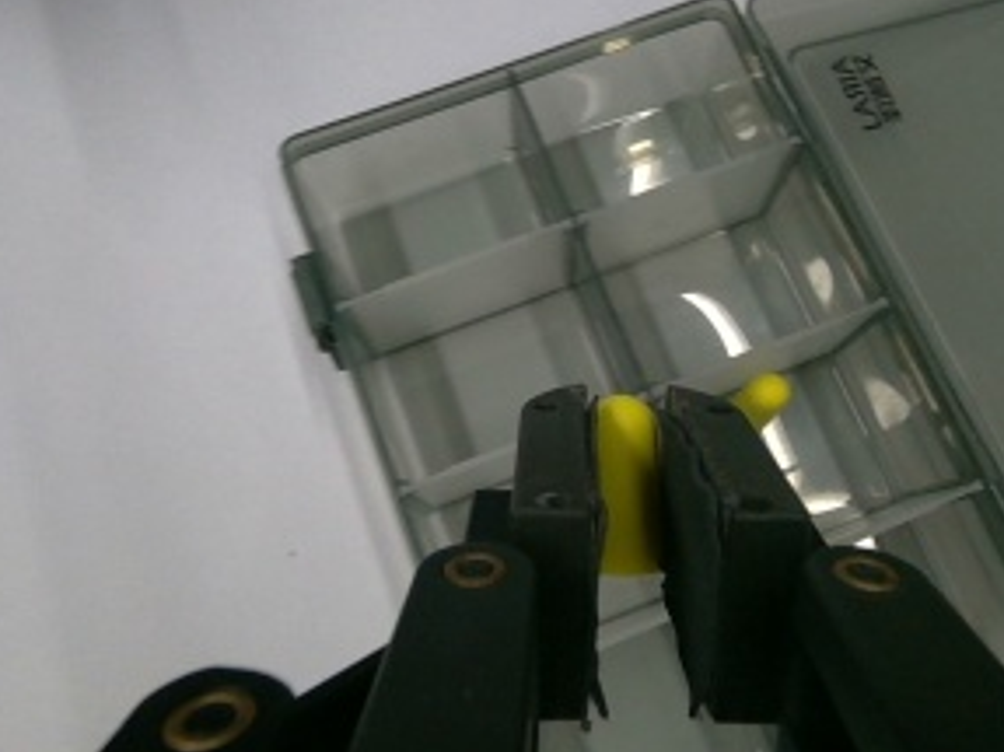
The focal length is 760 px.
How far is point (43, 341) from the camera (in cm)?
23.1
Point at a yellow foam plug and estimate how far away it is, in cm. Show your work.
Position in the image: (624, 417)
Opposite edges: (625, 396), (630, 574)
Span in pixels = sqrt((630 - 625)^2 + (574 - 396)^2) = 178 px
True span ≈ 2.2 cm
Depth = focal length * true span / span in pixels = 760 * 2.2 / 178 = 9.4 cm
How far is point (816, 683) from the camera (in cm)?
6.5
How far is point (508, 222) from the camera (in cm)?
23.5
